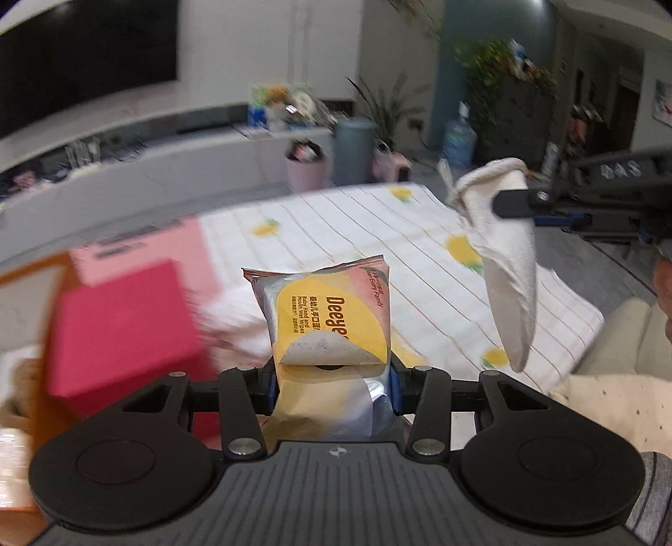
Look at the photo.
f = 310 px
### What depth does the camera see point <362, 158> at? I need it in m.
About 1.667m.

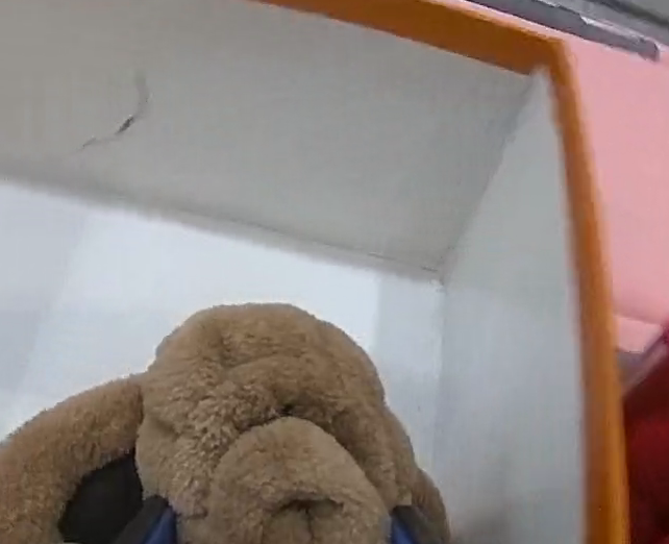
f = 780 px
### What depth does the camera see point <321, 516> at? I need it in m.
About 0.119m.

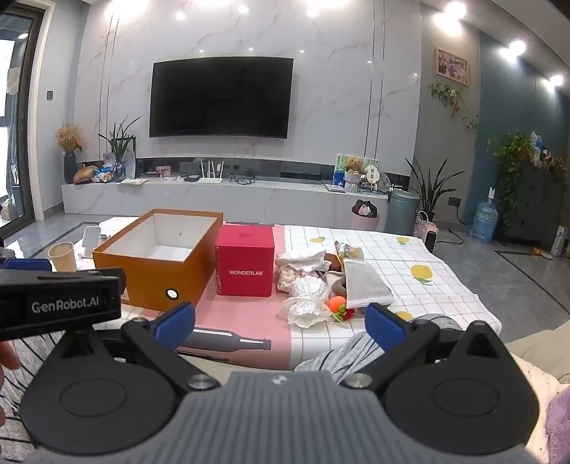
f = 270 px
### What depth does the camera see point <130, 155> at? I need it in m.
About 2.082m.

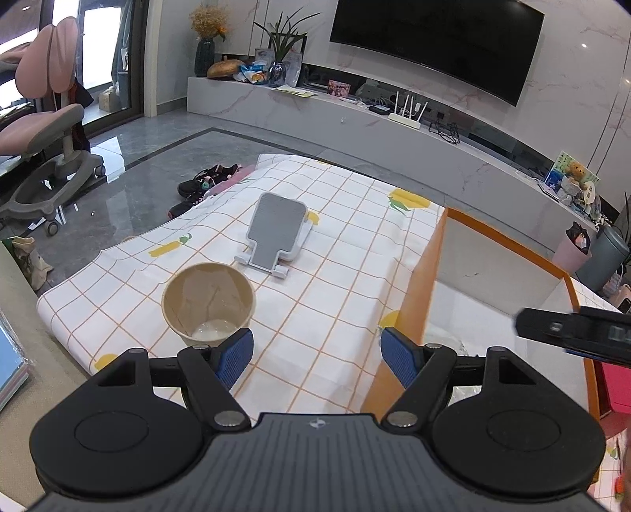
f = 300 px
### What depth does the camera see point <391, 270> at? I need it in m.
About 0.401m.

